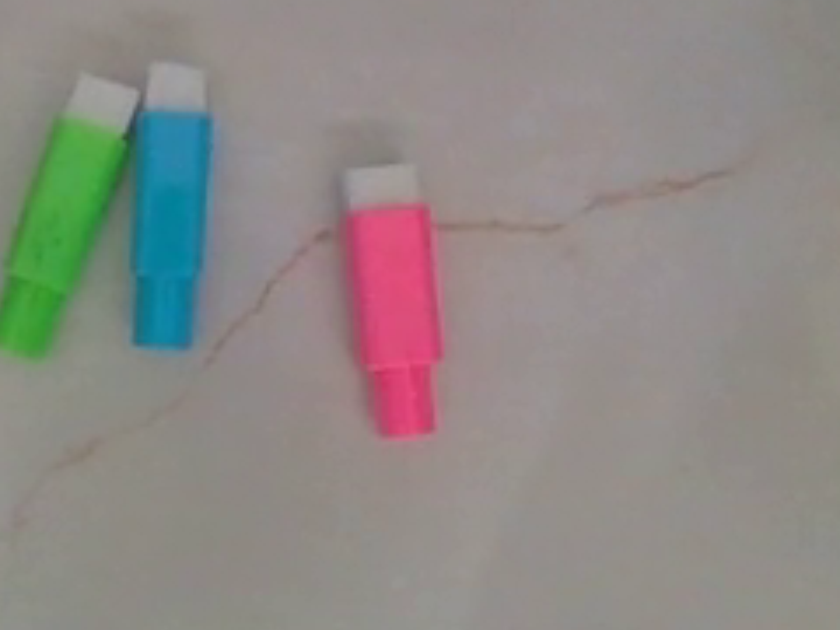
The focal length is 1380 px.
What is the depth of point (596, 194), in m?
0.223
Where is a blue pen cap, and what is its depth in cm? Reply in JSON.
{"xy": [173, 110], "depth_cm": 20.2}
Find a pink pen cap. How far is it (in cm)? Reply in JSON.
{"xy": [383, 215], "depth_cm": 20.8}
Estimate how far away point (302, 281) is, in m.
0.215
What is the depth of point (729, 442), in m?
0.224
